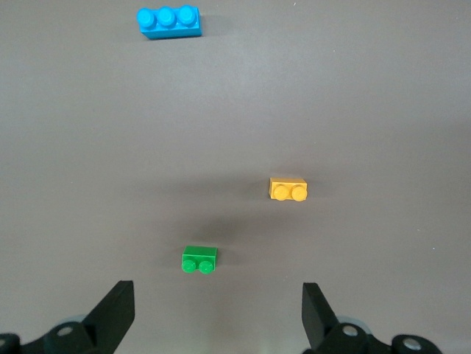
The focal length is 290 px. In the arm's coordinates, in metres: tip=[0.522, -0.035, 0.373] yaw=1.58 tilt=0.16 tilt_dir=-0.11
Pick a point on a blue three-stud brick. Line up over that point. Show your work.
Blue three-stud brick: pixel (165, 22)
Spot straight below the gripper: (235, 163)
Error right in the picture: about -0.100 m
Error up in the picture: about 0.230 m
Picture right, in the arm's axes = (cos(yaw), sin(yaw)) = (cos(1.58), sin(1.58)) = (-0.009, 1.000)
Picture up, in the arm's axes = (-sin(yaw), cos(yaw)) = (-1.000, -0.009)
Move = error right * picture right + error up * picture up = -0.100 * (-0.009, 1.000) + 0.230 * (-1.000, -0.009) = (-0.229, -0.102) m
Goal = tip + move = (0.522, -0.035) + (-0.229, -0.102) = (0.293, -0.137) m
Distance to move = sqrt((-0.229)^2 + (-0.102)^2) = 0.251 m
Already lined up (within 0.02 m)? 0.251 >= 0.02, so no
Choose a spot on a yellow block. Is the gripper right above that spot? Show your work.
Yellow block: pixel (283, 188)
Spot straight below the gripper: (235, 163)
Error right in the picture: about 0.084 m
Error up in the picture: about -0.037 m
Picture right, in the arm's axes = (cos(yaw), sin(yaw)) = (cos(1.58), sin(1.58)) = (-0.009, 1.000)
Picture up, in the arm's axes = (-sin(yaw), cos(yaw)) = (-1.000, -0.009)
Move = error right * picture right + error up * picture up = 0.084 * (-0.009, 1.000) + (-0.037) * (-1.000, -0.009) = (0.036, 0.084) m
Goal = tip + move = (0.522, -0.035) + (0.036, 0.084) = (0.558, 0.049) m
Distance to move = sqrt(0.036^2 + 0.084^2) = 0.091 m
Lined up (within 0.02 m)? 0.091 >= 0.02, so no
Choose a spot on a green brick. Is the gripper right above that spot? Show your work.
Green brick: pixel (196, 257)
Spot straight below the gripper: (235, 163)
Error right in the picture: about -0.076 m
Error up in the picture: about -0.168 m
Picture right, in the arm's axes = (cos(yaw), sin(yaw)) = (cos(1.58), sin(1.58)) = (-0.009, 1.000)
Picture up, in the arm's axes = (-sin(yaw), cos(yaw)) = (-1.000, -0.009)
Move = error right * picture right + error up * picture up = -0.076 * (-0.009, 1.000) + (-0.168) * (-1.000, -0.009) = (0.169, -0.074) m
Goal = tip + move = (0.522, -0.035) + (0.169, -0.074) = (0.691, -0.109) m
Distance to move = sqrt(0.169^2 + (-0.074)^2) = 0.184 m
Lined up (within 0.02 m)? 0.184 >= 0.02, so no
